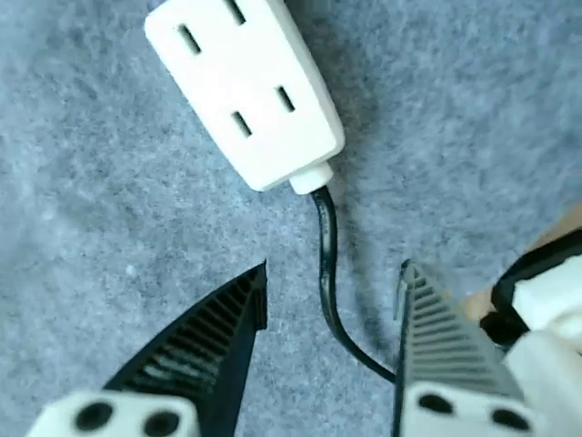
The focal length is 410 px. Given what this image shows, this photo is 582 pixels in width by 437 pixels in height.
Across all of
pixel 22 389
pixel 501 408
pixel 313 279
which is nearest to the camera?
pixel 501 408

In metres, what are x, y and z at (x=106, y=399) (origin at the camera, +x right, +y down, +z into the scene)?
(-0.034, 0.032, 0.076)

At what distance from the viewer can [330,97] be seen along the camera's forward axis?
0.361 ft

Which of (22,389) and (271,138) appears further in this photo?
(22,389)

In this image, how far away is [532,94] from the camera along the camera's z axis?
112mm

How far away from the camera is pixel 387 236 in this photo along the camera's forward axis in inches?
5.32

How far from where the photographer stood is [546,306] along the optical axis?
0.422 feet

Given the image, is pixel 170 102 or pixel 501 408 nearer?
pixel 501 408

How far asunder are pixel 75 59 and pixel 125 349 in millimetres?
114

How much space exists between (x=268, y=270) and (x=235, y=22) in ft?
0.267

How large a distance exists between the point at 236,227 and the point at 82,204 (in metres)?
0.058

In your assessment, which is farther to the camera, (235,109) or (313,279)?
(313,279)

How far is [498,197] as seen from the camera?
4.89 inches

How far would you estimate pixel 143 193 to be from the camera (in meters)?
0.145

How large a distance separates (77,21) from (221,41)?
0.054 meters

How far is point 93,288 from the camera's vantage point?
0.164 metres

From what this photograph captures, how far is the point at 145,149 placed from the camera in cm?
13.8

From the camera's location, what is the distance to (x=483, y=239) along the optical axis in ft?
0.426

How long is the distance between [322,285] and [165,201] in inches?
2.45

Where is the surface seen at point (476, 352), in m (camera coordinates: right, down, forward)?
(0.041, 0.029, 0.091)

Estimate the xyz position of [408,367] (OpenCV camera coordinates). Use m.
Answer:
(0.024, 0.031, 0.087)

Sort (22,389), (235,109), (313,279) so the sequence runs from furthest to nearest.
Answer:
1. (22,389)
2. (313,279)
3. (235,109)

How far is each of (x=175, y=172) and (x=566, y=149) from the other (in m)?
0.120
